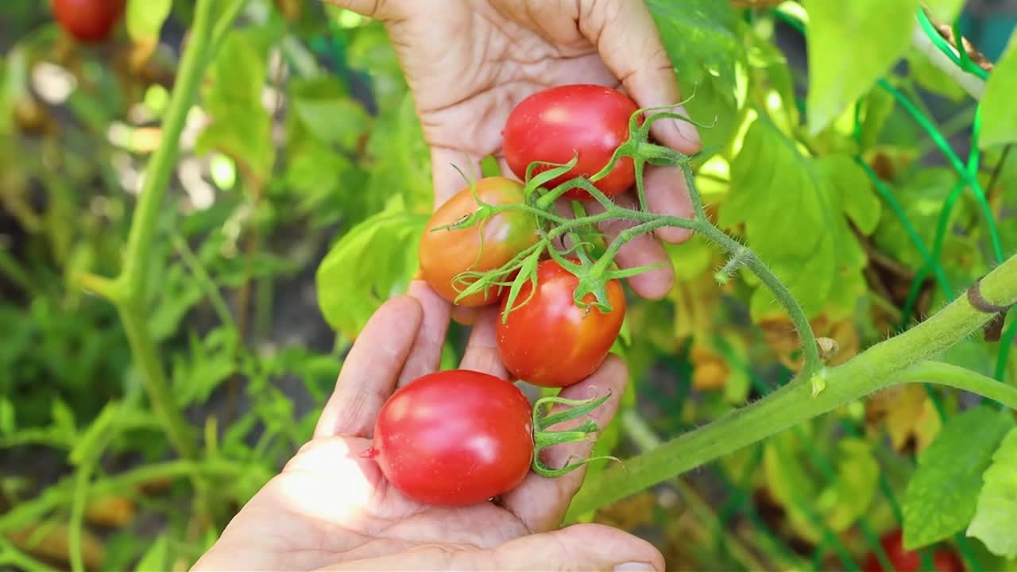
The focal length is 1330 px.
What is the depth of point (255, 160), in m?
0.73
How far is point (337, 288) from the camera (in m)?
0.57
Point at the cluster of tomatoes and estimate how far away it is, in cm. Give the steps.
Position in the image: (539, 322)
Edges: (438, 503), (585, 84)
Size in the image = sqrt((585 - 438)**2 + (503 - 84)**2) = 444 px
True size ~ 16.4 cm
Distance from the camera = focal length * true size / size in the image = 1330 * 16.4 / 444 = 49.1 cm
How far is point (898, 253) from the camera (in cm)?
58.8
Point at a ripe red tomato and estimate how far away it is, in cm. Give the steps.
Position in the image: (454, 438)
Edges: (366, 453), (531, 429)
Size in the image = sqrt((531 - 366)**2 + (453 - 429)**2) = 167 px
True size ~ 5.9 cm
Distance from the camera = focal length * true size / size in the image = 1330 * 5.9 / 167 = 47.0 cm
